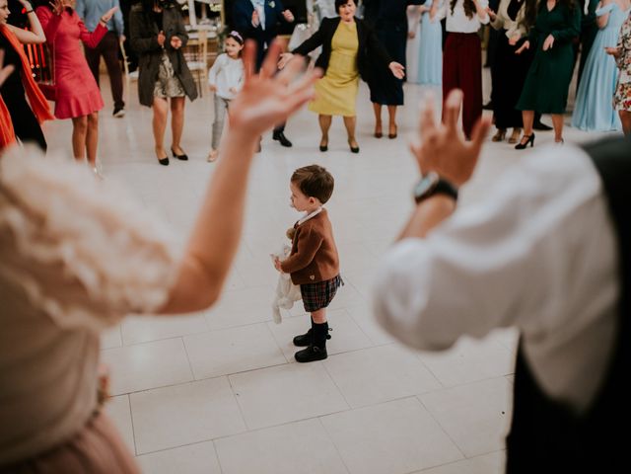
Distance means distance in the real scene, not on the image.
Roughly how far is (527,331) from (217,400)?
6.73ft

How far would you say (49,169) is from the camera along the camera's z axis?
0.85m

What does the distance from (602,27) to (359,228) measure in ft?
13.2

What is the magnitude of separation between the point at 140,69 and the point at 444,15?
383 centimetres

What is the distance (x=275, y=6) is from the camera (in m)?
6.99

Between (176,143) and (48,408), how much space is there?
555cm

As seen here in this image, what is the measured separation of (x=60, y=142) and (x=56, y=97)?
175 centimetres

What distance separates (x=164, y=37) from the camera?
5.57 m

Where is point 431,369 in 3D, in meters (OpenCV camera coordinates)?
(0.52, 0.60, 2.91)

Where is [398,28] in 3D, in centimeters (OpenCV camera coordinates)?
(103, -259, 803)

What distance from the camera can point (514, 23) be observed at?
21.2 feet

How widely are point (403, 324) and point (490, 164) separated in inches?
217

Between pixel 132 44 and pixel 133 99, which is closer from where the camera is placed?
pixel 132 44

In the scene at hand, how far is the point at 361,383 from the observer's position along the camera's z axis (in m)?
2.84

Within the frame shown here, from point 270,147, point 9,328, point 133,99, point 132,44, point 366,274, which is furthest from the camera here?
point 133,99

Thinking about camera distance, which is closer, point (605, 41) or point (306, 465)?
point (306, 465)

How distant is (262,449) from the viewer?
2447 millimetres

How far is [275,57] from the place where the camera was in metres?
1.06

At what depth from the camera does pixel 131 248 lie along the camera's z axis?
869mm

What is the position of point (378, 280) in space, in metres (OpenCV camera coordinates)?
(0.09, 0.06, 0.91)

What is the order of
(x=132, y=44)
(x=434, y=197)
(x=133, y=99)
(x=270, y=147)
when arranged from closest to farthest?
(x=434, y=197) → (x=132, y=44) → (x=270, y=147) → (x=133, y=99)

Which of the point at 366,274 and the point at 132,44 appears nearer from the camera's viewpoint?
the point at 366,274

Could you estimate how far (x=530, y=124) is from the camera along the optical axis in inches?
255
